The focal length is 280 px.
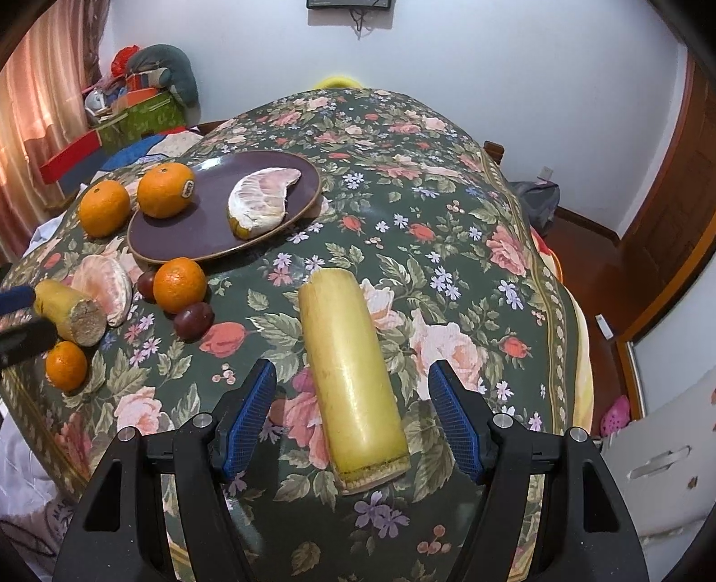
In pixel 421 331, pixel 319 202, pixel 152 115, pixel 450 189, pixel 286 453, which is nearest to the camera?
pixel 286 453

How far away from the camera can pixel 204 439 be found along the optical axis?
0.062 m

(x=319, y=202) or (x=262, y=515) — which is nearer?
(x=262, y=515)

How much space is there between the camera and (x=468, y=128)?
1227 mm

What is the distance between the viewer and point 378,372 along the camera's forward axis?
4.72 inches

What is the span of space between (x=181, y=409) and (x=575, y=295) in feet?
4.853

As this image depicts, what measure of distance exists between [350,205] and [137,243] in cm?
19.6

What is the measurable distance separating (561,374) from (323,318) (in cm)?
19.8

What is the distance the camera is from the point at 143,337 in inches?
5.30

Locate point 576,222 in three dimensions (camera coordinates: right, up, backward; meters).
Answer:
(1.520, 0.483, -1.458)

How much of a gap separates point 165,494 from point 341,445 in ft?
0.293

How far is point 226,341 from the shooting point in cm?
14.4

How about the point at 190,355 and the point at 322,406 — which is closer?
the point at 322,406

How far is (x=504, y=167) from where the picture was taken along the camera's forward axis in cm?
135.0

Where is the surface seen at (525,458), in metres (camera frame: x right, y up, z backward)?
(0.045, -0.044, -0.055)

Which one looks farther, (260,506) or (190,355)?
(190,355)

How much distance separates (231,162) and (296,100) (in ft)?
1.285

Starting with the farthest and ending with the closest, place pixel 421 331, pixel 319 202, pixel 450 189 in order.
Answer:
pixel 450 189 > pixel 319 202 > pixel 421 331

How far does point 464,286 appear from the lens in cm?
20.3

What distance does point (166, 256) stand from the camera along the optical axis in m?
0.181

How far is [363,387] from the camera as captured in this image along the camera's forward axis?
112 millimetres

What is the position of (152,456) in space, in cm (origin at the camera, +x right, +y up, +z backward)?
(-5.8, -4.7, -5.2)

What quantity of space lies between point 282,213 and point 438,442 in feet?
0.606
